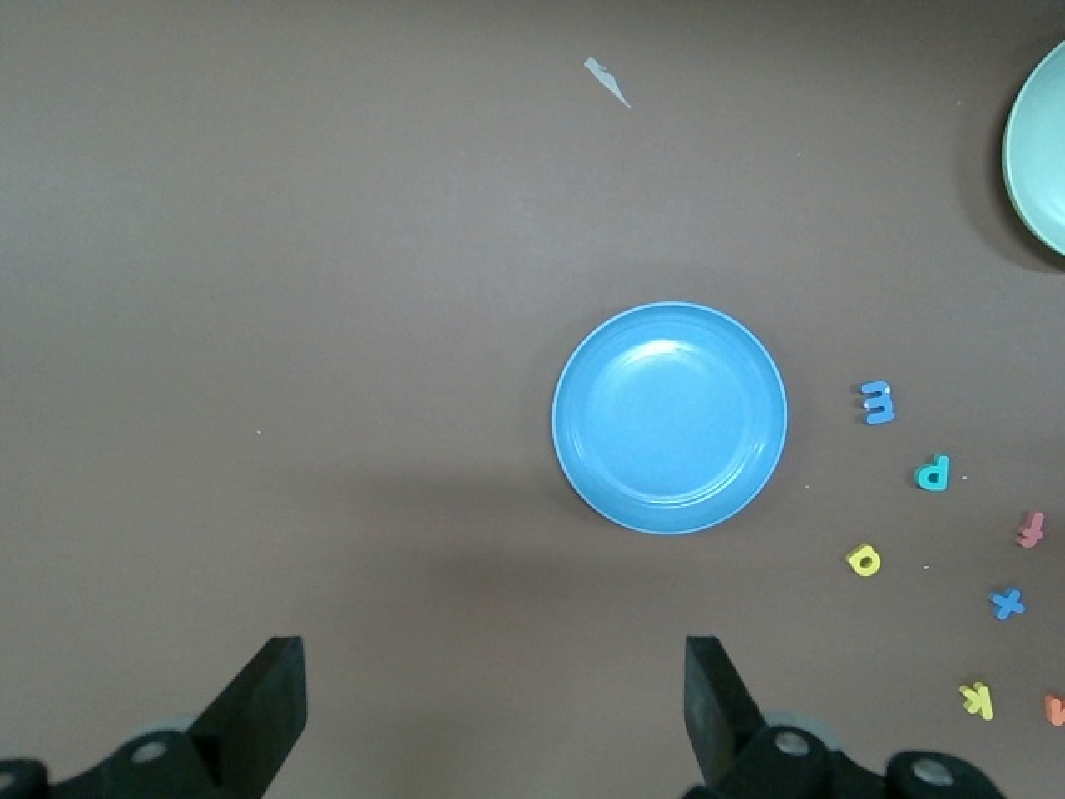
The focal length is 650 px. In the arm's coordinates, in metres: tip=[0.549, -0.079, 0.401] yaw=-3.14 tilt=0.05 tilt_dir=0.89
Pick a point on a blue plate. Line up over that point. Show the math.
Blue plate: at (671, 400)
Spot straight below the gripper: (541, 417)
Gap right in the picture ≈ 0.112 m
Gap up in the picture ≈ 0.014 m
Picture right, in the arm's axes = (cos(yaw), sin(yaw)) = (cos(-3.14), sin(-3.14)) = (-1.000, -0.002)
Picture up, in the arm's axes = (-sin(yaw), cos(yaw)) = (0.002, -1.000)
Move = gap right × picture right + gap up × picture up = 0.112 × (-1.000, -0.002) + 0.014 × (0.002, -1.000) = (-0.112, -0.014) m
Target = tip + move = (0.549, -0.079) + (-0.112, -0.014) = (0.437, -0.093) m
Length of the move = √((-0.112)² + (-0.014)²) = 0.113 m
Lined up to begin with (within 0.02 m)? 0.113 ≥ 0.02, so no
